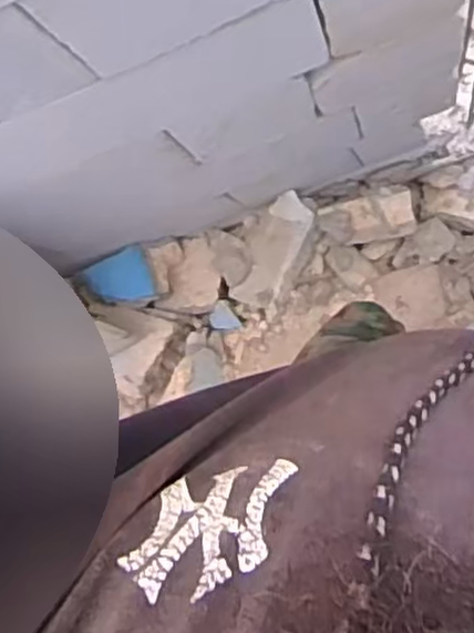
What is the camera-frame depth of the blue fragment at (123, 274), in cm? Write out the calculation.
Edge pixels: (81, 281), (145, 254)
True size across the line of sight ≈ 13.9 cm
Apparent size = √((145 − 81)² + (281 − 254)²) = 69 px
Focal length ≈ 780 px
Depth = focal length × true size ÷ apparent size = 780 × 13.9 ÷ 69 = 157.1 cm
